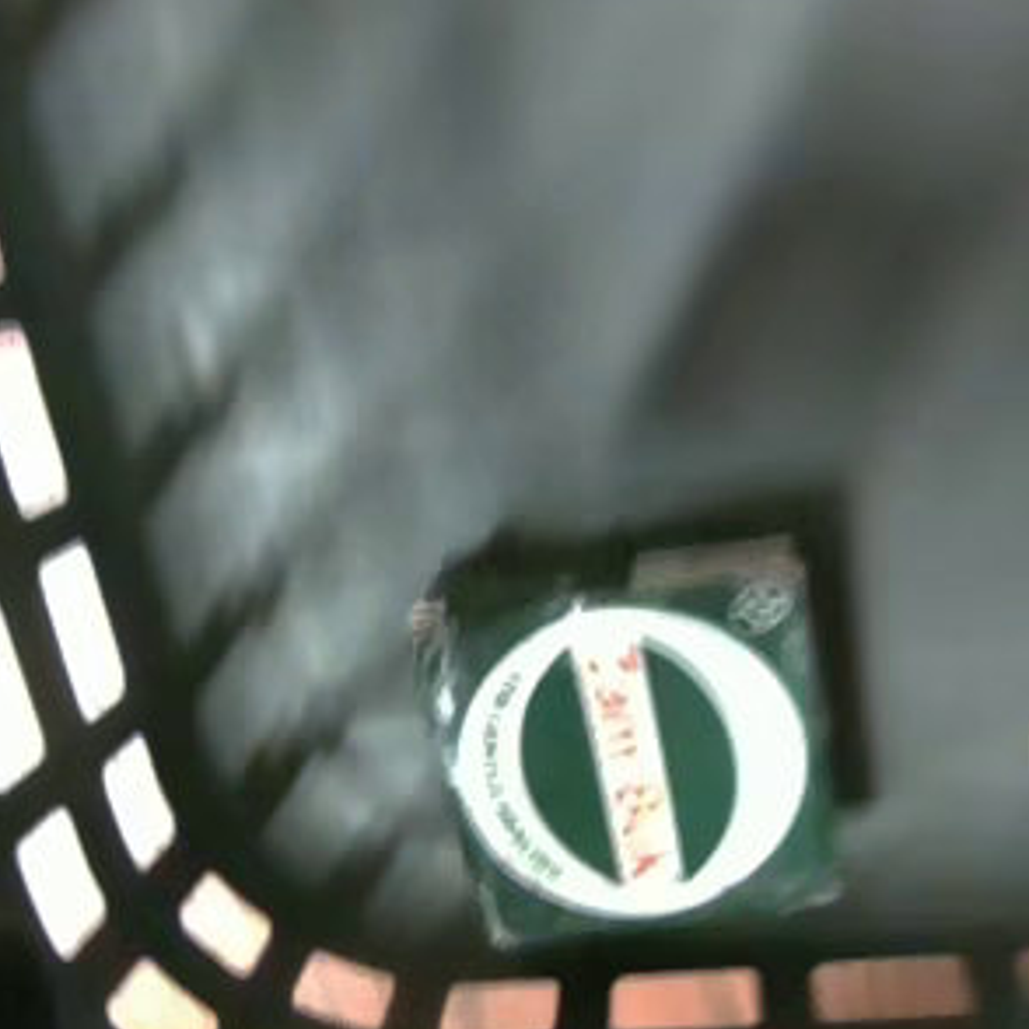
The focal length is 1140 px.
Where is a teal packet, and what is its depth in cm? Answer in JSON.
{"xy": [624, 691], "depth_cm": 18.0}
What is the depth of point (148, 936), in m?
0.190
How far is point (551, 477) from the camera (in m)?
0.195
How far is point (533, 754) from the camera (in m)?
0.185
